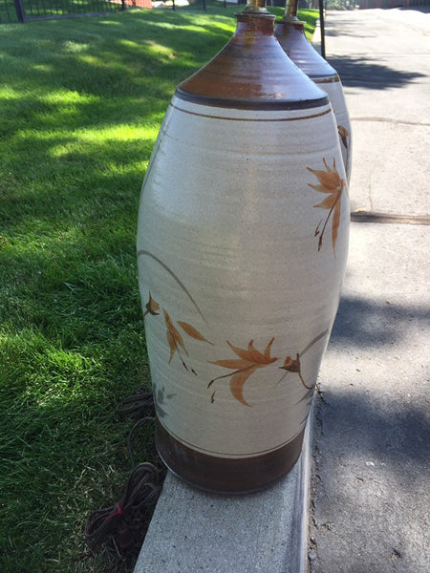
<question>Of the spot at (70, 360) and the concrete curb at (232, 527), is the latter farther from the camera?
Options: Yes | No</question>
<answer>No</answer>
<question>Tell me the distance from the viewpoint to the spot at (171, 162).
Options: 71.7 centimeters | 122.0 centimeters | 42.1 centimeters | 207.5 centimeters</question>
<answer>71.7 centimeters</answer>
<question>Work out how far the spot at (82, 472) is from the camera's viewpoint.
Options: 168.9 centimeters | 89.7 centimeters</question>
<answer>89.7 centimeters</answer>
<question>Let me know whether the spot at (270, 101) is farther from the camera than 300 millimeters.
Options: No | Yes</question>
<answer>Yes</answer>
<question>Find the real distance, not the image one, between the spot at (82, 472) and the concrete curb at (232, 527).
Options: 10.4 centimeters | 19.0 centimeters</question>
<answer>19.0 centimeters</answer>
